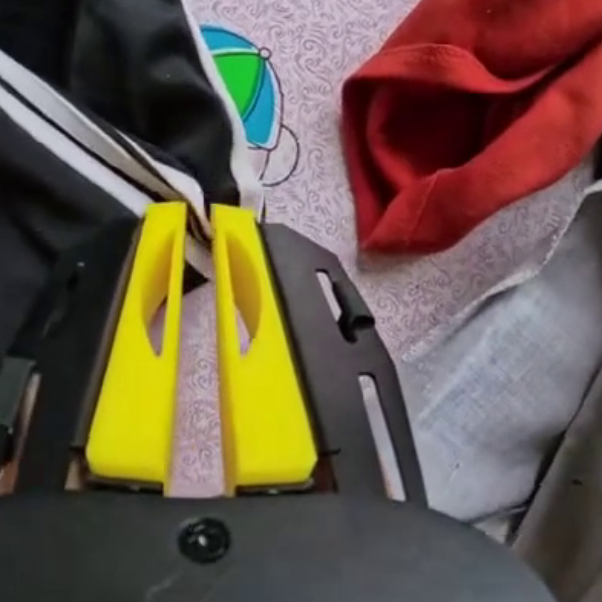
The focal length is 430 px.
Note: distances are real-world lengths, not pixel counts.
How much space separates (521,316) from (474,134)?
0.075 m

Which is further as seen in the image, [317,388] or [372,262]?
[372,262]

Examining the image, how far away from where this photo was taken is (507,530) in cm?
18.9

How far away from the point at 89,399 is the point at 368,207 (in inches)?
5.78

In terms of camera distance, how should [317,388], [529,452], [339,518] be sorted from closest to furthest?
[339,518]
[317,388]
[529,452]

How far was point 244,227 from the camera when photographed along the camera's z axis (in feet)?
0.350

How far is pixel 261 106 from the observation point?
0.178m

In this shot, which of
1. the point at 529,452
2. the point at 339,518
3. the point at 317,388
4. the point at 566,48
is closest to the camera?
the point at 339,518

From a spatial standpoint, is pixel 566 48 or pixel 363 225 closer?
pixel 566 48

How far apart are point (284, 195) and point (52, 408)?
145mm

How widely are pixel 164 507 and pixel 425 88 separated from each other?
16.0 cm

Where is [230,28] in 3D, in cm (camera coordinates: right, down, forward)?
(-2.8, -12.4, 16.8)

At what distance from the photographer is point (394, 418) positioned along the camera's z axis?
7.7cm

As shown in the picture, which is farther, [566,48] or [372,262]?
[372,262]

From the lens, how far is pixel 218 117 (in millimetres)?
159

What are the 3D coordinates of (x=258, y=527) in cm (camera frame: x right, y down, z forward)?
(-0.4, 3.0, 5.3)

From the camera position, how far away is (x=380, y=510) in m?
0.058

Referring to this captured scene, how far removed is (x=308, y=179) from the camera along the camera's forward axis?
0.186m

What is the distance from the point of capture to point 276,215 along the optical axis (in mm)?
189

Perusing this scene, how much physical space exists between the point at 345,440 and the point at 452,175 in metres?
0.118

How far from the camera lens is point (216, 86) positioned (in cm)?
15.6

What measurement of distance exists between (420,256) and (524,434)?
9.1 centimetres

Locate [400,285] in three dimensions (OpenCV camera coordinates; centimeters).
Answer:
(4.6, -0.6, 19.8)
